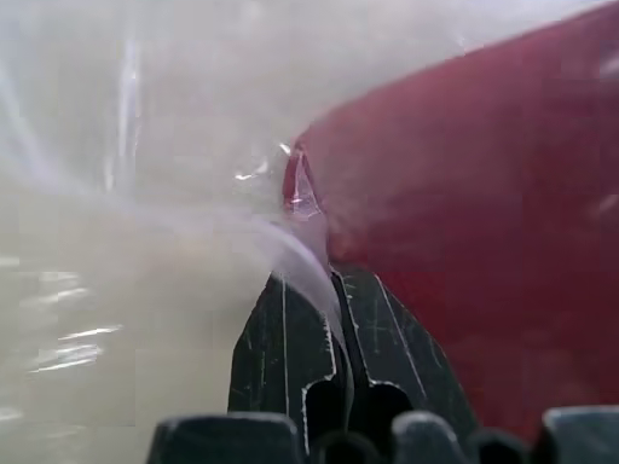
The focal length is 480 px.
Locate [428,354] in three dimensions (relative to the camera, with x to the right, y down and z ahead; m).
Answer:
(0.017, 0.017, 0.068)

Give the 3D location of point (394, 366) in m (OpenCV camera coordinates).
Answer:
(0.012, 0.019, 0.066)

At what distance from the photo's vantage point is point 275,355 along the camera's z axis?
0.066 metres

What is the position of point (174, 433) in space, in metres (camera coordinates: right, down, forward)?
(-0.016, 0.024, 0.055)

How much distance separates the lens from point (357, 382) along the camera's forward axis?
0.067 meters

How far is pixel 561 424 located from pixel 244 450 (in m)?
0.037

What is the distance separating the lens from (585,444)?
54 mm

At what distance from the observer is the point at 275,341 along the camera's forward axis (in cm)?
6.8

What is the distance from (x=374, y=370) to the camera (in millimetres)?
65

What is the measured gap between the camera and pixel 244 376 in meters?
0.064

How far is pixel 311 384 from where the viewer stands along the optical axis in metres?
0.062

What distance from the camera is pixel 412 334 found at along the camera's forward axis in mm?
72

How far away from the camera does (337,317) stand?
0.249ft
